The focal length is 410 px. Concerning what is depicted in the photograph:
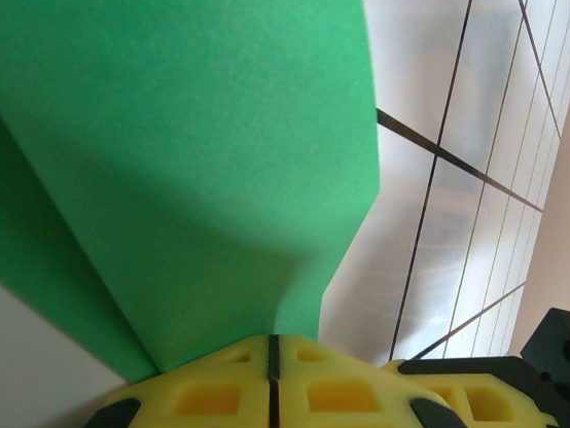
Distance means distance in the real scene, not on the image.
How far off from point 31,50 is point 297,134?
48 mm

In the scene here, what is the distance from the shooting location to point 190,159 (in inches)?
2.52

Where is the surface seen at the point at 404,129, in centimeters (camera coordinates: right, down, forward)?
(4.1, -2.9, 13.9)

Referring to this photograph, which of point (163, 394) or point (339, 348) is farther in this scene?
point (339, 348)

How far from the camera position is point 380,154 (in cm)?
12.8

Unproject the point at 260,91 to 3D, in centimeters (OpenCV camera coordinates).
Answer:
(-0.4, -2.2, 7.1)

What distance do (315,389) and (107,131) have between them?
5.5cm

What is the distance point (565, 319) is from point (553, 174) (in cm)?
57.3

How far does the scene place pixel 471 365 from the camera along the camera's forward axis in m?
0.124

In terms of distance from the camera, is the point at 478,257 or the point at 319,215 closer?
the point at 319,215

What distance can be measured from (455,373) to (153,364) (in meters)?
0.092

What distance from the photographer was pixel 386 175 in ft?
0.443

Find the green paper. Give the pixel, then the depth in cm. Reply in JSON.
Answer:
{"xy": [177, 162], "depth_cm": 6.2}

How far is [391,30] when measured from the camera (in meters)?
0.117

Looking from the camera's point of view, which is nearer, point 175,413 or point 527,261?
point 175,413

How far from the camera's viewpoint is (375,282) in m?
0.147

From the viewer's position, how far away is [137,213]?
0.197ft

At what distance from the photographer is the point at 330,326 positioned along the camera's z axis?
12.6 centimetres
